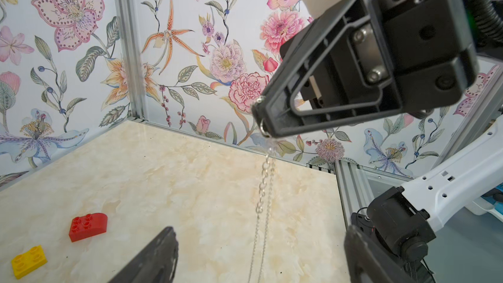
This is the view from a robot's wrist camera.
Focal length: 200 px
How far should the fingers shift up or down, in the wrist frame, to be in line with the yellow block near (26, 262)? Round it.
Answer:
22 cm down.
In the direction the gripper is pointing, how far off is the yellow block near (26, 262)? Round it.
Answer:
12 cm.
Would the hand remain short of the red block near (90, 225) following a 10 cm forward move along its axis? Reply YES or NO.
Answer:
YES.
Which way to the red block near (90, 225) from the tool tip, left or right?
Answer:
Left.
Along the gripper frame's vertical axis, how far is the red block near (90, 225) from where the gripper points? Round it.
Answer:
21 cm down.
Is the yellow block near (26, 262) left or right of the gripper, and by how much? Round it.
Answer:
35 cm to the left.
